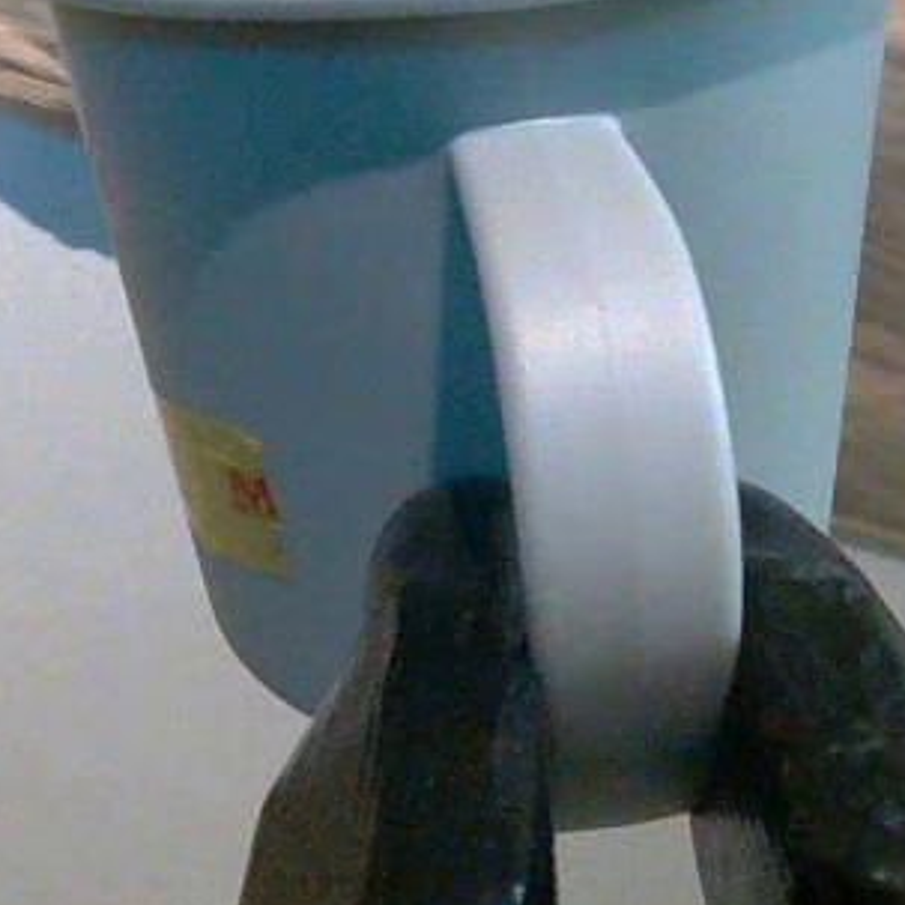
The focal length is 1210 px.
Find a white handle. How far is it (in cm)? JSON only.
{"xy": [592, 294], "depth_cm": 7.2}
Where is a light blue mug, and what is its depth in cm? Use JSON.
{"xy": [479, 141], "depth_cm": 8.4}
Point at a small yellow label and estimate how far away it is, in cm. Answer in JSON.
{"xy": [219, 458], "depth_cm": 11.9}
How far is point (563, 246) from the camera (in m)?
0.075
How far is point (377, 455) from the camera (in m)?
0.105
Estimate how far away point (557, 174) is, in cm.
8.0
